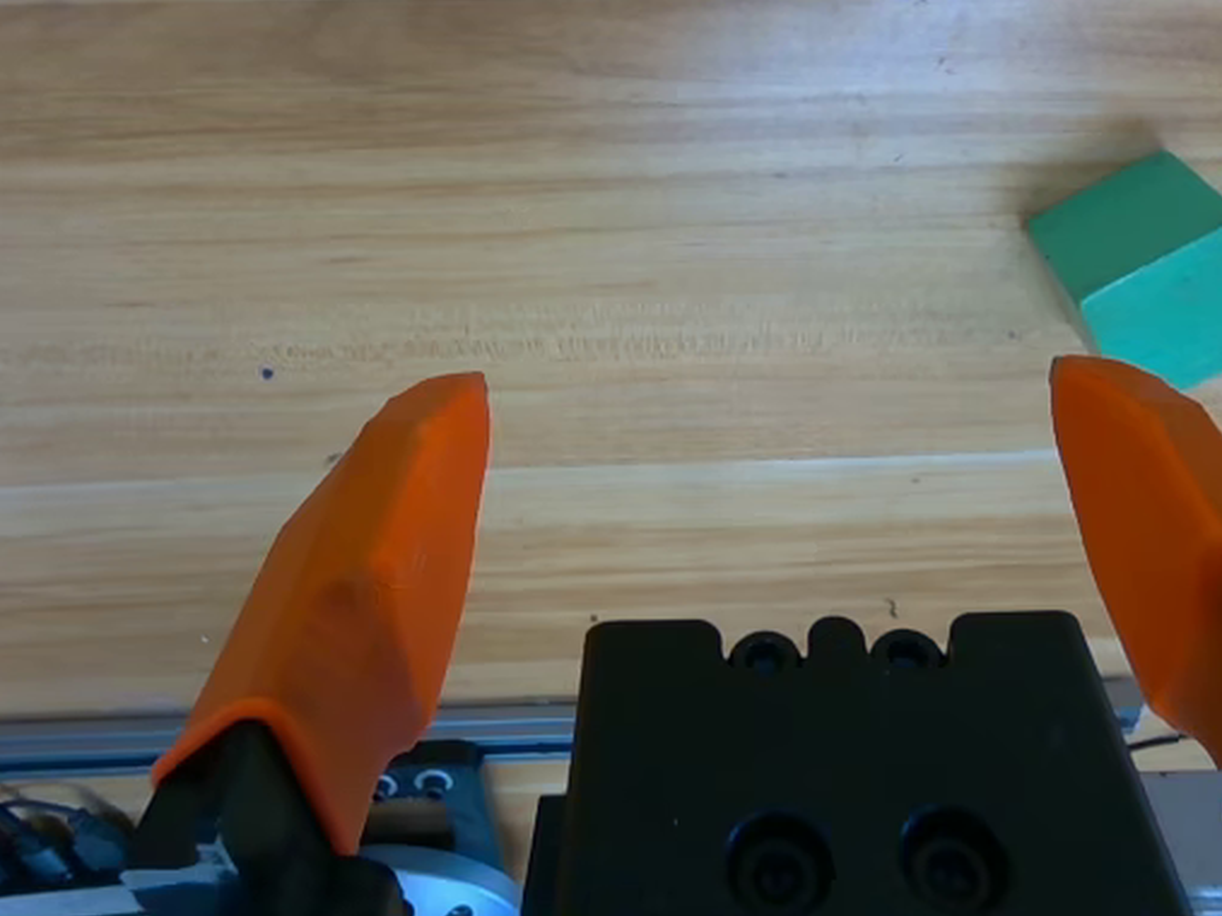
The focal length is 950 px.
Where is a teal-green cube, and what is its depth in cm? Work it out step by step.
Location: (1153, 254)
Endpoints: (1110, 176), (1215, 374)
Size in pixels = √((1215 - 1110)² + (374 - 176)²) = 224 px
Physical size ≈ 5.5 cm
Depth = focal length × physical size / size in pixels = 950 × 5.5 / 224 = 23.3 cm
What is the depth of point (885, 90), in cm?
22.9
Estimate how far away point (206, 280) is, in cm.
24.9
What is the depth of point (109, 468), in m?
0.283
